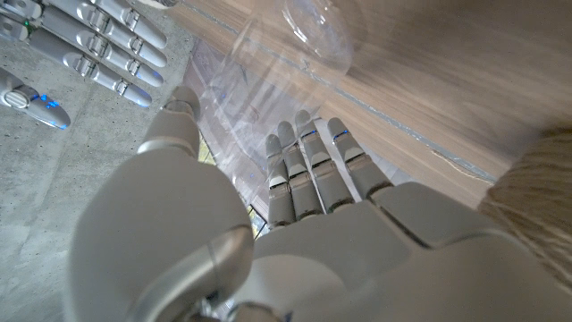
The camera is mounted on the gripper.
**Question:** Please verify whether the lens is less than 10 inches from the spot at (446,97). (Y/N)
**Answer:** Y.

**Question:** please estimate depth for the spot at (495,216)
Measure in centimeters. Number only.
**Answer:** 10

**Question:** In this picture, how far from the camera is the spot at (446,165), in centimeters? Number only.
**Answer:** 24

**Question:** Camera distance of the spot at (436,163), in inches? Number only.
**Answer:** 10

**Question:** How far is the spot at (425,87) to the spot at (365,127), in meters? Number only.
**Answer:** 0.19

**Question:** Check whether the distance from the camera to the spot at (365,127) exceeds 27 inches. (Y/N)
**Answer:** N.

